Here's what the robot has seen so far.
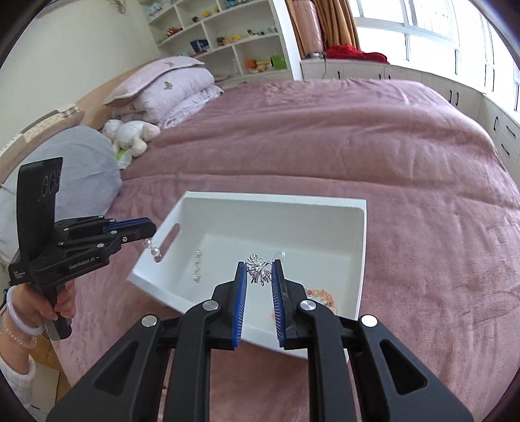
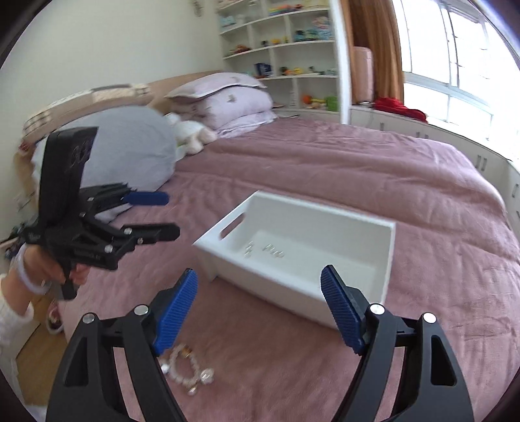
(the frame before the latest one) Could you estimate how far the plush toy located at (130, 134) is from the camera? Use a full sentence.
The distance from the camera to the plush toy located at (130, 134) comes out to 0.801 meters.
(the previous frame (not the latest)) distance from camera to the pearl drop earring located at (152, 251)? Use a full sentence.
The range from the camera to the pearl drop earring located at (152, 251) is 0.273 meters.
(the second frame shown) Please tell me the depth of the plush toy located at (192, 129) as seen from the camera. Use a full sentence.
The camera is separated from the plush toy located at (192, 129) by 1.002 meters.
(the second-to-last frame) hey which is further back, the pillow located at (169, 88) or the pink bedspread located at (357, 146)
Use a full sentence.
Of the two, the pillow located at (169, 88) and the pink bedspread located at (357, 146), the farther is the pillow.
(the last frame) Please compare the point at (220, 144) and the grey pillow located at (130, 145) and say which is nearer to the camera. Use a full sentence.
When the point at (220, 144) and the grey pillow located at (130, 145) are compared by distance to the camera, the closer is the grey pillow located at (130, 145).
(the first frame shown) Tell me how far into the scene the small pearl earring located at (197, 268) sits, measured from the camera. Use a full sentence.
By my estimate, the small pearl earring located at (197, 268) is 0.344 meters from the camera.
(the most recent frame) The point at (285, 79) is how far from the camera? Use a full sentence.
The camera sees the point at (285, 79) at a depth of 1.410 meters.
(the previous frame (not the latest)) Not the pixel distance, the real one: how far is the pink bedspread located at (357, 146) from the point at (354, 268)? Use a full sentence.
Taking depth into account, the pink bedspread located at (357, 146) and the point at (354, 268) are 0.297 meters apart.
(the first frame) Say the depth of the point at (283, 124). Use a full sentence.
The estimated depth of the point at (283, 124) from the camera is 0.553 meters.
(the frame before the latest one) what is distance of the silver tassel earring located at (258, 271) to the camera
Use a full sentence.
Seen from the camera, the silver tassel earring located at (258, 271) lies at a depth of 0.134 meters.
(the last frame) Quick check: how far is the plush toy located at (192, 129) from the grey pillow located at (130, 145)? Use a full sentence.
As the crow flies, the plush toy located at (192, 129) to the grey pillow located at (130, 145) is 0.533 meters.
